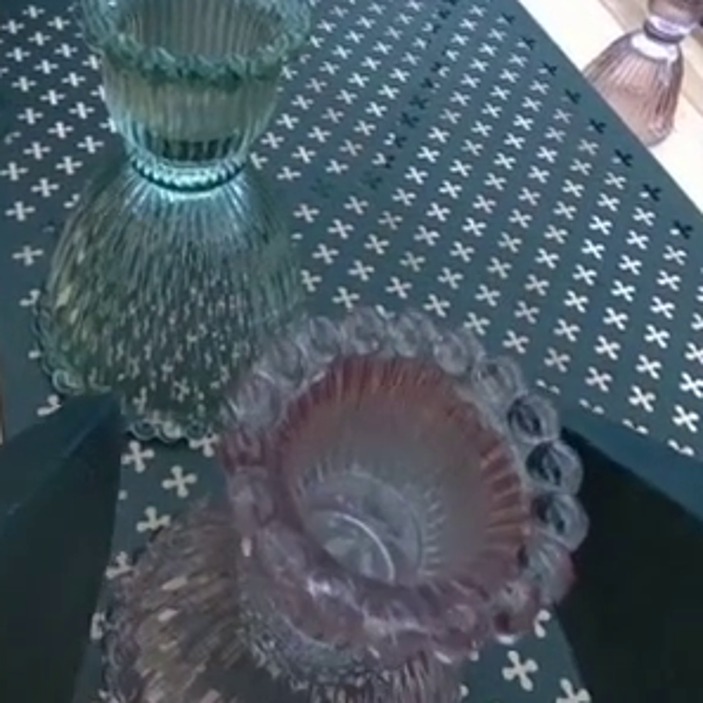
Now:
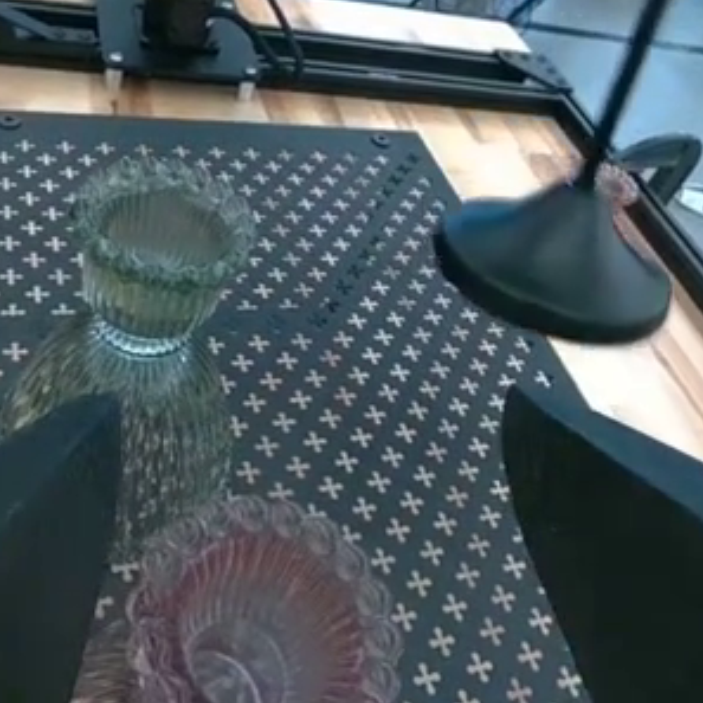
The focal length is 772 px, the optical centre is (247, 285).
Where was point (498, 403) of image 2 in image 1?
[600, 226]
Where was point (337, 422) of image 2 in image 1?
[420, 264]
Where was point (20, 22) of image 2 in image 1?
out of view
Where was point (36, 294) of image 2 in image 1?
[67, 165]
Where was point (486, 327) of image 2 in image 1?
[576, 145]
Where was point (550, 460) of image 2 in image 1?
on the gripper
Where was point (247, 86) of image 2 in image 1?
out of view
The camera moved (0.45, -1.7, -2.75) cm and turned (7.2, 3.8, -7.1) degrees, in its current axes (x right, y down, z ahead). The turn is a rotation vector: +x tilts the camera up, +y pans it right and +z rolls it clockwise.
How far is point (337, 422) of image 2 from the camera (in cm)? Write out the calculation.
Same point in image 1: (420, 264)
Lens distortion: small
Corrected for the turn = (420, 264) rotated by (-7.2, -3.8, 7.1) degrees = (363, 379)
Parallax in y = 379 - 422 = -43 px
Pixels from centre = 379 - 285 = 94 px
Depth = (focal length · move down - pixels from centre · move ahead) / parallax = (772 · (-1.7) - 94 · (-2.75)) / (-43) = (-1312.4 - (-258.5)) / (-43) = -1053.9 / (-43) = 24.5 cm
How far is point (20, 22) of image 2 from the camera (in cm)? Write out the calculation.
Same point in image 1: out of view, so can't triangulate
Estimated depth ≈ 56.8 cm
